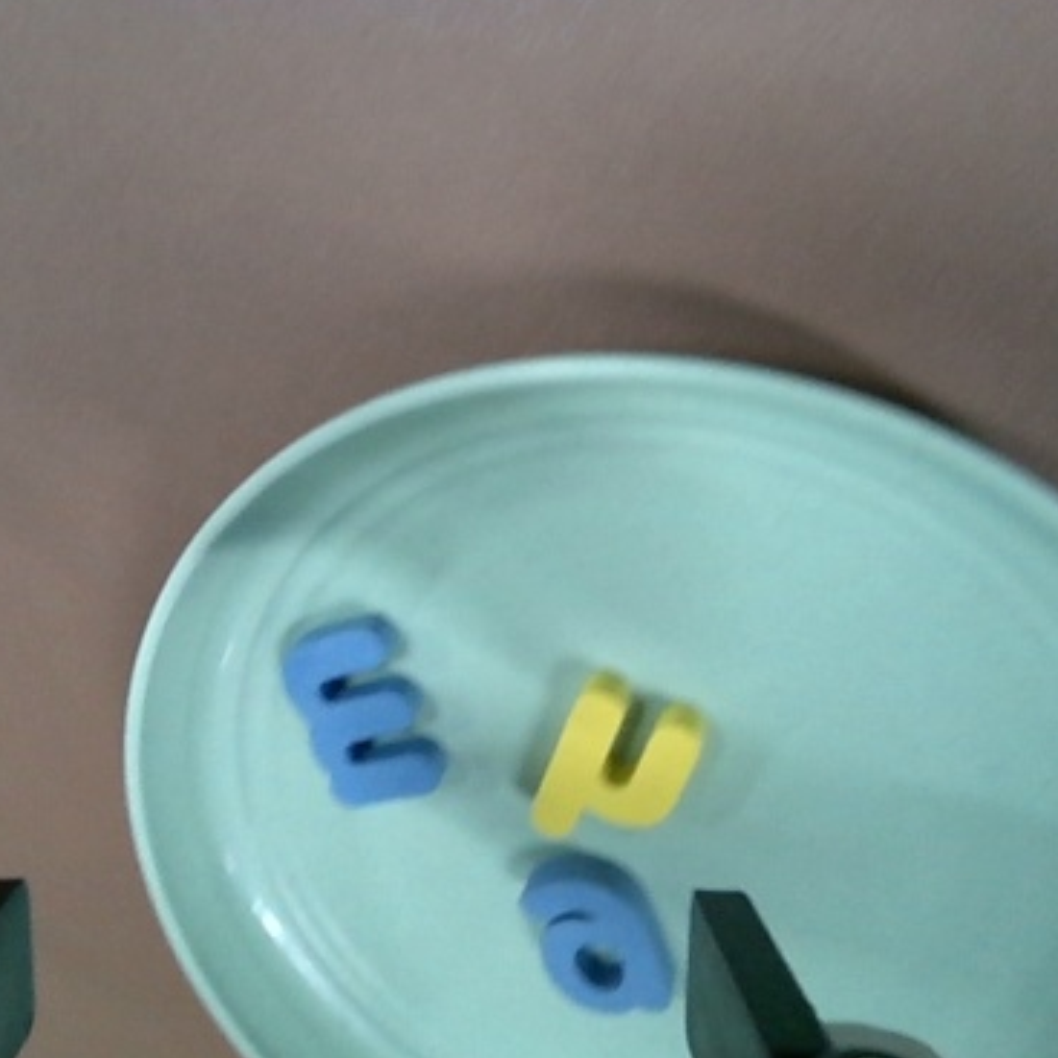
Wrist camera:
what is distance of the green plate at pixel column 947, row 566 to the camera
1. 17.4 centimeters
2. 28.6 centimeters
1.
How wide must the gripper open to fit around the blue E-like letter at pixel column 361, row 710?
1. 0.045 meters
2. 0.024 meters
2.
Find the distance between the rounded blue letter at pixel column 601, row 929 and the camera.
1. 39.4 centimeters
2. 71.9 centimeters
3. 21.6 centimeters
3.
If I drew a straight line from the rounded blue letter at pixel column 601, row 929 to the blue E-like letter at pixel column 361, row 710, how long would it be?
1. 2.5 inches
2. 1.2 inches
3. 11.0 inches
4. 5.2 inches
1.
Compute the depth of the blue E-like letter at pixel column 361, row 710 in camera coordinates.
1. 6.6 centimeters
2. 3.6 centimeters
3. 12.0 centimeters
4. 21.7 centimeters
4.
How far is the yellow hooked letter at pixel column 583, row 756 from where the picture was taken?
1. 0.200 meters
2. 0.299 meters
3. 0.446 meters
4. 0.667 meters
1.
